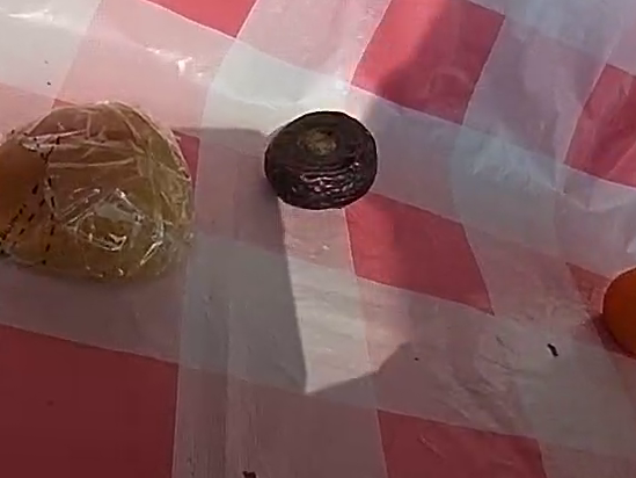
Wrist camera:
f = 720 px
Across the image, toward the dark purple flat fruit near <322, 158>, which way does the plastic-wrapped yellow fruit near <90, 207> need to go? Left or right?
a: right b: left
a
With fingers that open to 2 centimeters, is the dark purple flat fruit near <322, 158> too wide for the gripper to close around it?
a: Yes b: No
a
